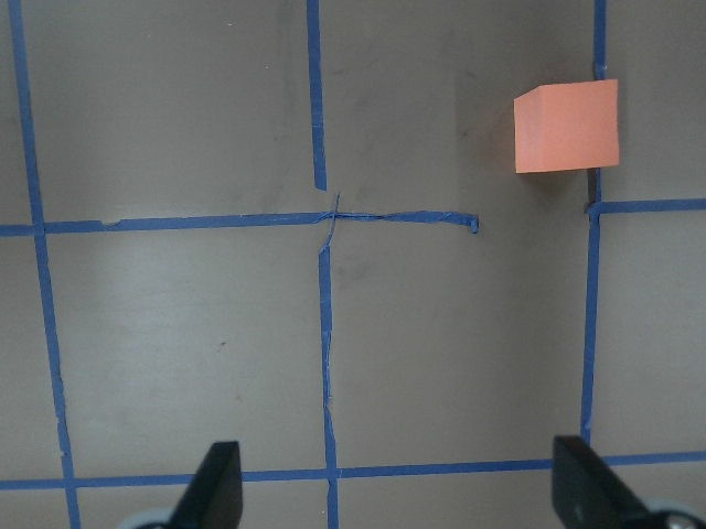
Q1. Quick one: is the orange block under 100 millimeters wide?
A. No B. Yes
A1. B.

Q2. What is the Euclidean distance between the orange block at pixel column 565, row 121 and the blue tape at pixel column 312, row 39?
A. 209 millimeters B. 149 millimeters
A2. A.

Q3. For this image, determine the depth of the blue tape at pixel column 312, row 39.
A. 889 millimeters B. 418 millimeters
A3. B.

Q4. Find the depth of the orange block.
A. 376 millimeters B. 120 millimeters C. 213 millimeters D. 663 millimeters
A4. A.

